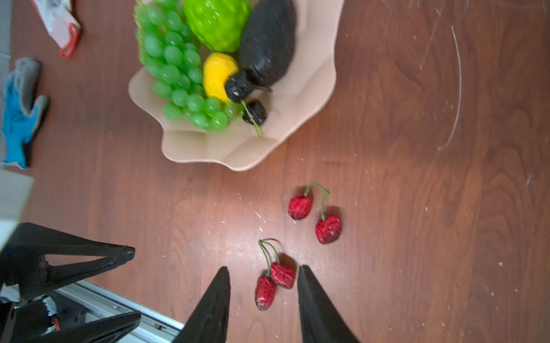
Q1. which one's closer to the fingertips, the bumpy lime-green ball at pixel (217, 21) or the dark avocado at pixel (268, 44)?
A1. dark avocado

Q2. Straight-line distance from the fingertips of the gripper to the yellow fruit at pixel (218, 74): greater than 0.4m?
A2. nope

